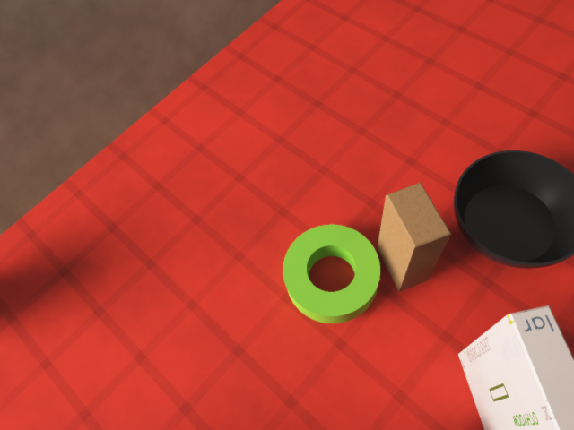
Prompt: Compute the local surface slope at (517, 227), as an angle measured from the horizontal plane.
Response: 0°

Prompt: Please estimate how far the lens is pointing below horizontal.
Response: 62°

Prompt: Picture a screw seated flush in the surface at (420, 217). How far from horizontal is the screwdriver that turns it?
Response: 90°

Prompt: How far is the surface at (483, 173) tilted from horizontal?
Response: 66°

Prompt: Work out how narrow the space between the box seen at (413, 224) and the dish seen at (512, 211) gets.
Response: 0.027 m

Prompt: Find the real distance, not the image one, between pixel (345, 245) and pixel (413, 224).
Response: 0.069 m

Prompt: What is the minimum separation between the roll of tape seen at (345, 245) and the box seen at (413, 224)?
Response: 0.006 m

